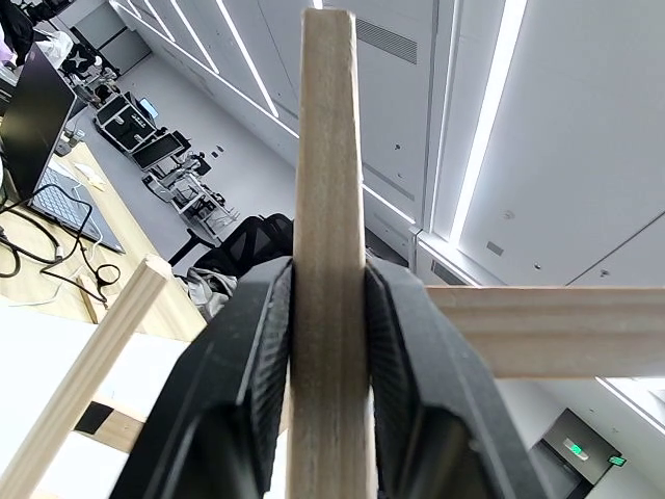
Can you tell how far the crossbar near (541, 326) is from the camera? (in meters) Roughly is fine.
0.11 meters.
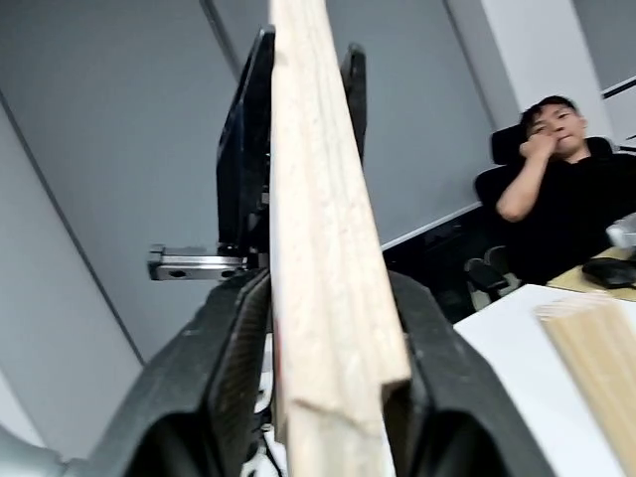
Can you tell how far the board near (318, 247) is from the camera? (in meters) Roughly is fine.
0.07 meters.
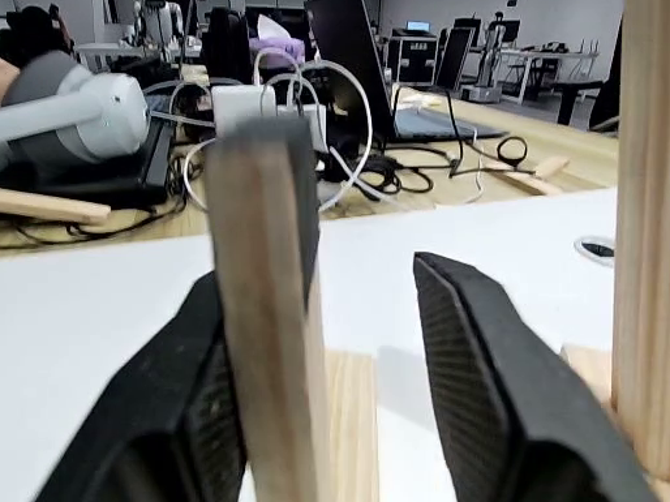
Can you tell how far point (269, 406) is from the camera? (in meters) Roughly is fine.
0.06 meters.
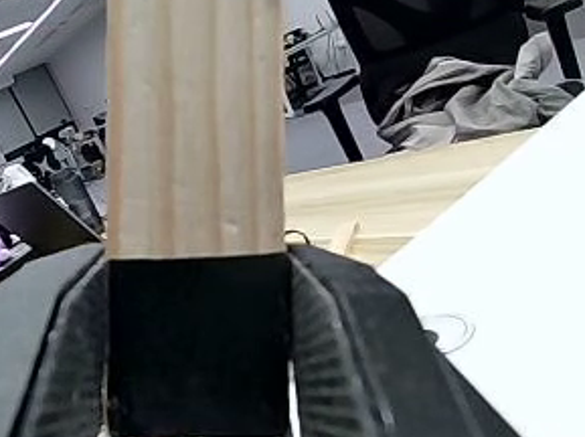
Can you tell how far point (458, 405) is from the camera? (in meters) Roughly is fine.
0.06 meters.
